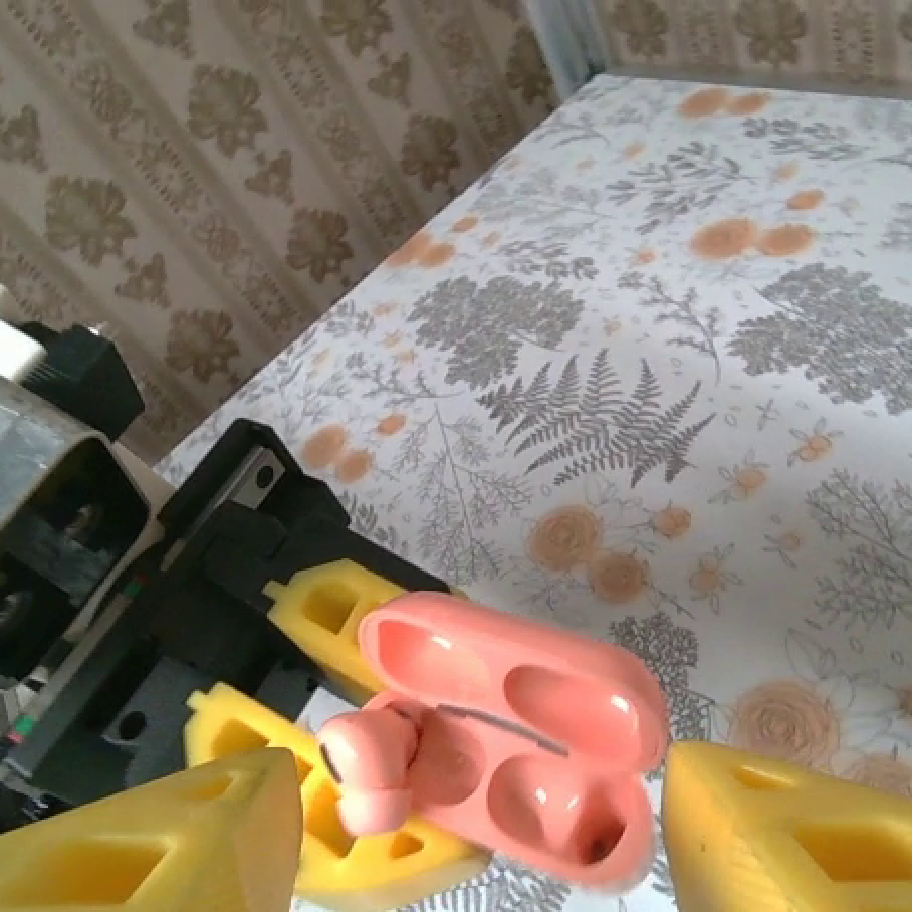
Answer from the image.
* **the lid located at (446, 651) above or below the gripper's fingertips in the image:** Above.
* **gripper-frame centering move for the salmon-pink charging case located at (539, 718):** Right by 0.4 inches, then down by 1.0 inches.
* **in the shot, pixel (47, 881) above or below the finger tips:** Below.
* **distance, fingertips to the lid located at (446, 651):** 2.1 inches.
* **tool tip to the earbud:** 1.9 inches.
